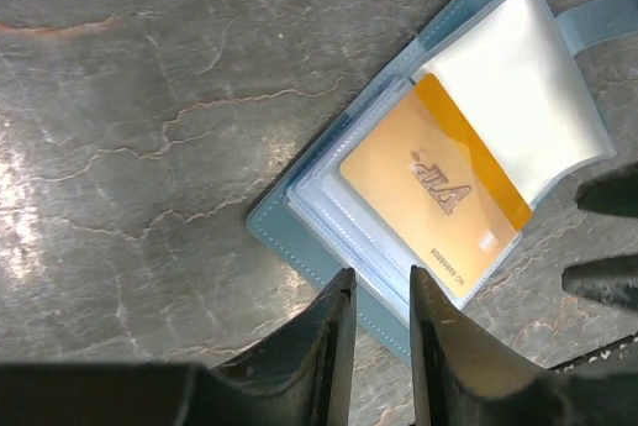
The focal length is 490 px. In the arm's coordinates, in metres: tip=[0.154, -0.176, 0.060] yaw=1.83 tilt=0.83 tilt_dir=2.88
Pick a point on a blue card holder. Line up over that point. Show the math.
Blue card holder: at (309, 229)
Where the gripper would land: (321, 250)
Error right in the image ≈ -0.005 m
Error up in the image ≈ 0.010 m
Image right, in the arm's axes = (cos(yaw), sin(yaw)) = (cos(1.83), sin(1.83)) = (-0.256, 0.967)
Image up, in the arm's axes = (-sin(yaw), cos(yaw)) = (-0.967, -0.256)
Move = error right × image right + error up × image up = -0.005 × (-0.256, 0.967) + 0.010 × (-0.967, -0.256) = (-0.008, -0.007) m
Goal = tip + move = (0.154, -0.176) + (-0.008, -0.007) = (0.146, -0.183) m
Length of the move = √((-0.008)² + (-0.007)²) = 0.011 m
Already lined up (within 0.02 m)? 0.011 < 0.02, so yes
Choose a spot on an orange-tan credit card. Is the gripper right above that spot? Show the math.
Orange-tan credit card: at (436, 200)
Where the gripper would land: (321, 250)
Error right in the image ≈ 0.046 m
Error up in the image ≈ 0.019 m
Image right, in the arm's axes = (cos(yaw), sin(yaw)) = (cos(1.83), sin(1.83)) = (-0.256, 0.967)
Image up, in the arm's axes = (-sin(yaw), cos(yaw)) = (-0.967, -0.256)
Move = error right × image right + error up × image up = 0.046 × (-0.256, 0.967) + 0.019 × (-0.967, -0.256) = (-0.030, 0.040) m
Goal = tip + move = (0.154, -0.176) + (-0.030, 0.040) = (0.124, -0.136) m
Length of the move = √((-0.030)² + 0.040²) = 0.050 m
Lined up (within 0.02 m)? 0.050 ≥ 0.02, so no
